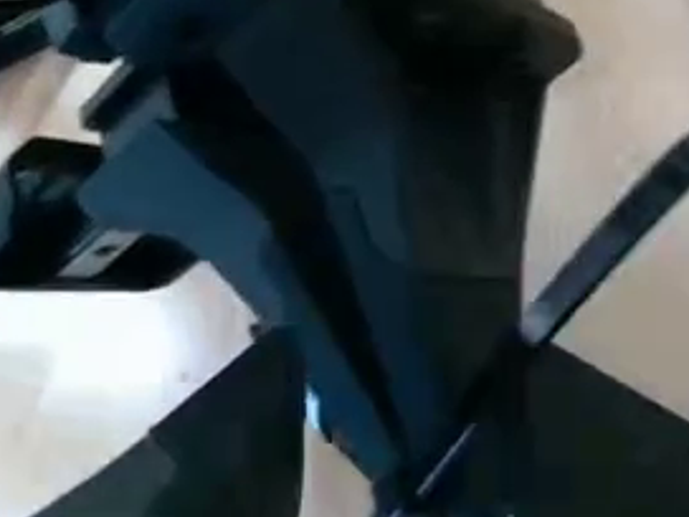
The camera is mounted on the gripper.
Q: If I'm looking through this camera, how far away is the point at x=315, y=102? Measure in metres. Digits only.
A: 0.115
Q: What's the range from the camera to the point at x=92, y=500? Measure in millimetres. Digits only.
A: 62
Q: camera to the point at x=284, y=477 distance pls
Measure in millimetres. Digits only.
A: 74
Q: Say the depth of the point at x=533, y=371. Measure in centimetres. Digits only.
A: 9.1
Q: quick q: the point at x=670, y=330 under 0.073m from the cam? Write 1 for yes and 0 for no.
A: 0
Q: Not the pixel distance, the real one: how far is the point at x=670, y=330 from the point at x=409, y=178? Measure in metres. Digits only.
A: 0.087
